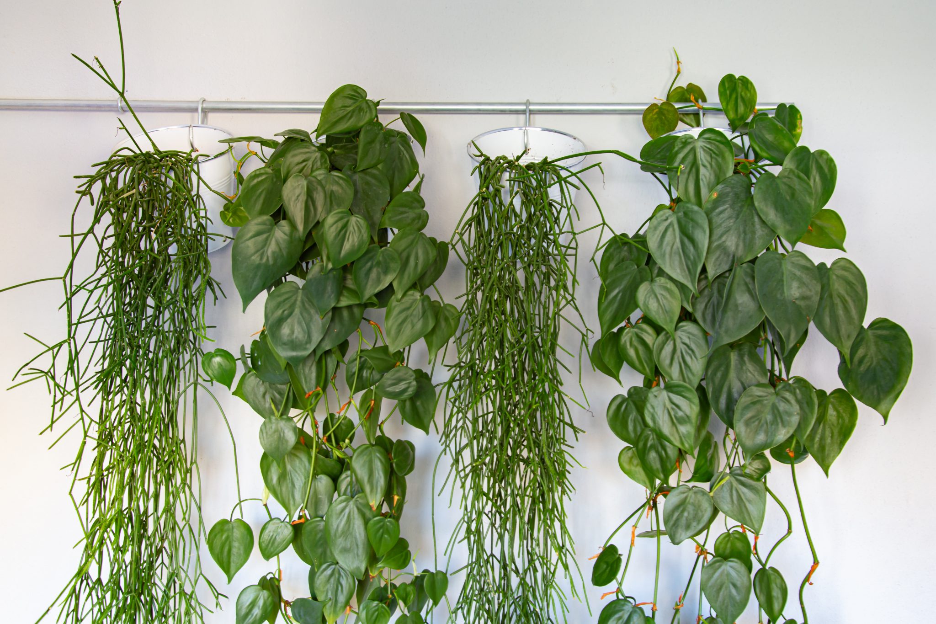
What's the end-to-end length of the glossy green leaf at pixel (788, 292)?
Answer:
10.5cm or so.
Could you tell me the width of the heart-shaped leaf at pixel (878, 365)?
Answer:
8.2cm
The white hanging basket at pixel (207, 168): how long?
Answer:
Approximately 17.6cm.
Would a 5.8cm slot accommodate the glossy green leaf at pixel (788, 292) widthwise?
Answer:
No
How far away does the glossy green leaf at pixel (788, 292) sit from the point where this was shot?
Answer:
It's roughly 90.6cm from the lens.
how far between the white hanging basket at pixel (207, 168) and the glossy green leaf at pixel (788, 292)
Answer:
I get 75.8cm.
